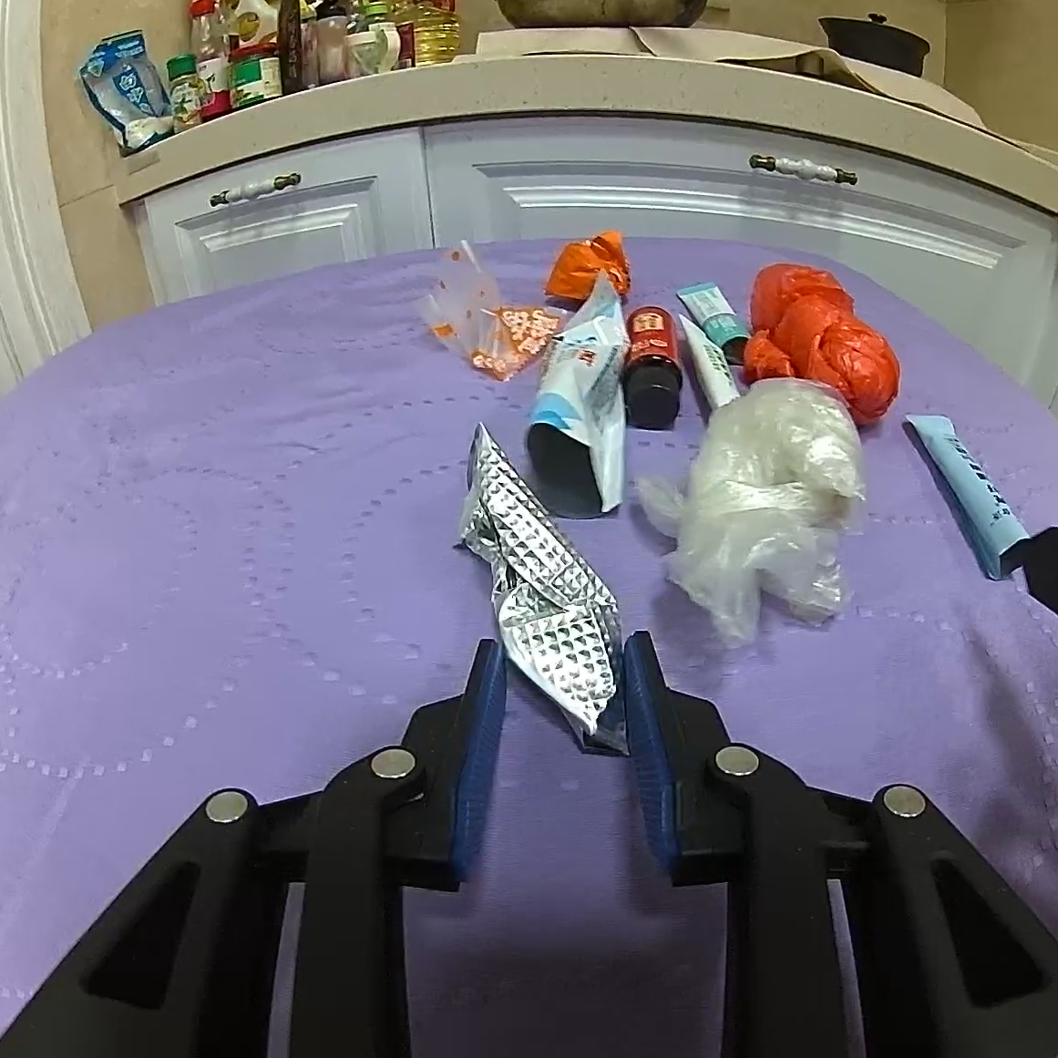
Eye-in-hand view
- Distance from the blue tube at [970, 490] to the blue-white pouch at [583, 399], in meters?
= 0.140
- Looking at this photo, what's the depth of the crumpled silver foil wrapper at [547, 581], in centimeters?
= 12.9
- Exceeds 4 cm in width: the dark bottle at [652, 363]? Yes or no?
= No
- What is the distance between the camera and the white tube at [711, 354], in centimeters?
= 22.0
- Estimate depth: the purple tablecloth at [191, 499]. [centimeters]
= 17.8
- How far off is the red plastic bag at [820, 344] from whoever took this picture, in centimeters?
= 19.1
